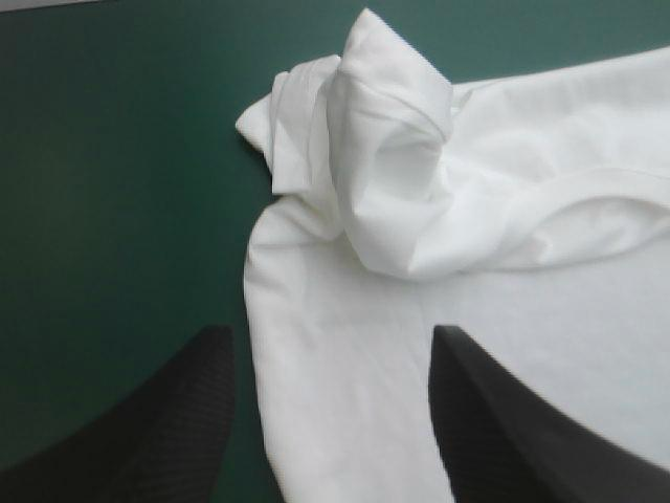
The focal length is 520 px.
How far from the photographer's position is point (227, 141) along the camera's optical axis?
0.348 m

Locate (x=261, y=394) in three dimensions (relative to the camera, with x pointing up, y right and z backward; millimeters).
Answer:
(-93, -39, -287)

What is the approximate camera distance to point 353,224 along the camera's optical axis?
27.8 cm

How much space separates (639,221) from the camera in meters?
0.314

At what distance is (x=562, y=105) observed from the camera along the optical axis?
1.098 feet

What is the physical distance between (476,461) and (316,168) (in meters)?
0.249

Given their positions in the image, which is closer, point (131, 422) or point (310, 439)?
point (131, 422)

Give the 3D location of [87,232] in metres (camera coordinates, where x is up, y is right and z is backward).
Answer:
(-0.004, -0.152, -0.325)

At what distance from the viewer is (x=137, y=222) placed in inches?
12.91

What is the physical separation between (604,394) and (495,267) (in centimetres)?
9.3

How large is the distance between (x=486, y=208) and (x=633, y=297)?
112 millimetres

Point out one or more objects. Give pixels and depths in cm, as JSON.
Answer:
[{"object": "crumpled sleeve", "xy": [387, 157], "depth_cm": 28.0}]

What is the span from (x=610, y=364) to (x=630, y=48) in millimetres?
228

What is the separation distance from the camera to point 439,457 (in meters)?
0.281

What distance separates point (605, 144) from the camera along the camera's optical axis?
12.82 inches

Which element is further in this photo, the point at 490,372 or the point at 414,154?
the point at 414,154

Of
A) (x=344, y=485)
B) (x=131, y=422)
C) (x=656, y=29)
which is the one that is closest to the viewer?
(x=131, y=422)

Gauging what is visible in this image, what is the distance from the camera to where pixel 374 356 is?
0.964ft
